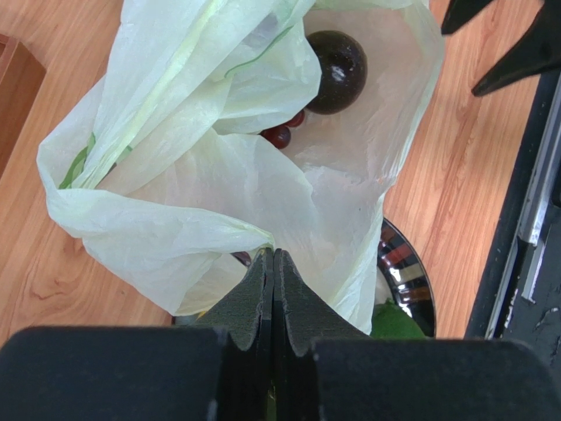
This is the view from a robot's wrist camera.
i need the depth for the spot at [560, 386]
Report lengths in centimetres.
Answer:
37.9 centimetres or so.
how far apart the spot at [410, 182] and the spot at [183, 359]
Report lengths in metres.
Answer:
Approximately 0.361 metres.
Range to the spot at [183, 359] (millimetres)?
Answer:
31 millimetres, roughly.
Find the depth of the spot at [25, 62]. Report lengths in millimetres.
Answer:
That's 270 millimetres.
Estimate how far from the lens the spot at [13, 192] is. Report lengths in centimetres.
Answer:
It's roughly 29.1 centimetres from the lens.
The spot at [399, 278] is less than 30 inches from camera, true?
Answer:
yes
